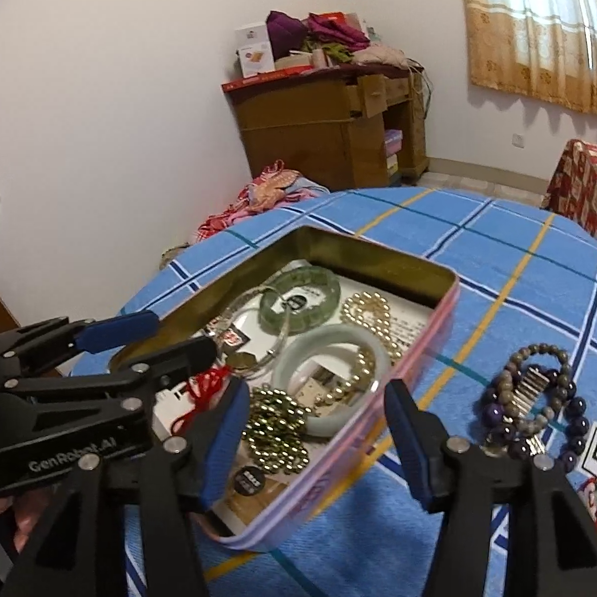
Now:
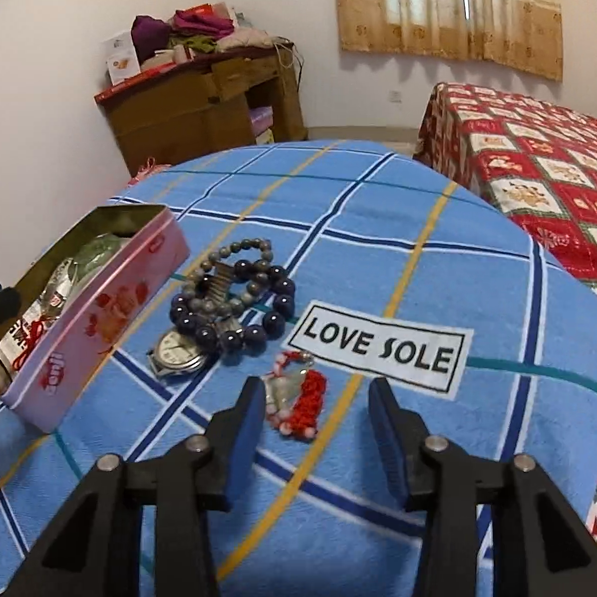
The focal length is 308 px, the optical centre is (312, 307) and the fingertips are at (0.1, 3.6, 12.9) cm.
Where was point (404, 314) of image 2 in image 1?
out of view
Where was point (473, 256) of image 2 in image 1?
out of view
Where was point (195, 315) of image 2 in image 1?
[515, 425]
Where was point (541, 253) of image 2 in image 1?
out of view
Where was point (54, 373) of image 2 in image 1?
[311, 497]
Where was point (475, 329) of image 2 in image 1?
out of view
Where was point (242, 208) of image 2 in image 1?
[498, 284]
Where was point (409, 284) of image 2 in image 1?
out of view
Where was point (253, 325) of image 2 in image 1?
[567, 450]
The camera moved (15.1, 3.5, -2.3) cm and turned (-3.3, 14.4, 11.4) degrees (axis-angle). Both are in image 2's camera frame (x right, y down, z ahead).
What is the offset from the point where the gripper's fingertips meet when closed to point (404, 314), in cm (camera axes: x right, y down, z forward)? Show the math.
Match in image 1: out of view, so can't triangulate
Depth ≈ 16.1 cm
Right of the camera ≈ 5.0 cm
Down from the camera ≈ 0.4 cm
Offset = (right, down, depth) − fingertips = (5.0, 0.4, 16.1) − (0.1, 3.6, 12.9) = (4.9, -3.2, 3.2) cm
Would closing now pinch that exact spot? no
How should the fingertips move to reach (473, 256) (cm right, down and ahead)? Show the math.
Match in image 1: out of view, so can't triangulate
Depth ≈ 16.7 cm
Right of the camera ≈ 9.7 cm
Down from the camera ≈ -3.1 cm
Offset = (right, down, depth) − fingertips = (9.7, -3.1, 16.7) − (0.1, 3.6, 12.9) = (9.6, -6.7, 3.8) cm
Would closing now pinch that exact spot? no
